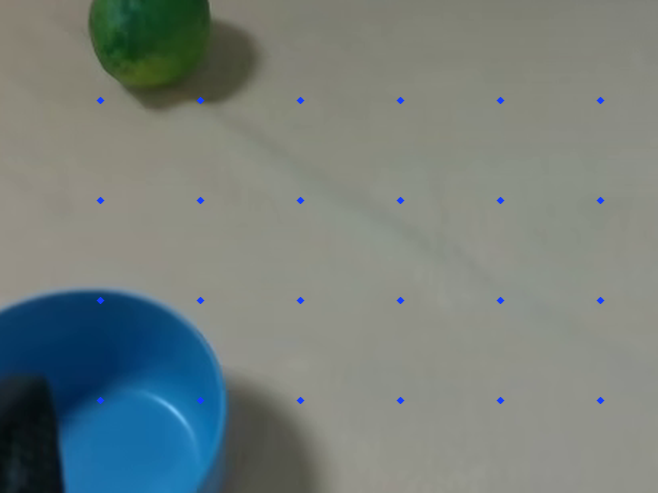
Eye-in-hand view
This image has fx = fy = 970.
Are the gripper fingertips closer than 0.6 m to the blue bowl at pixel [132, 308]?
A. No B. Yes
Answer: B
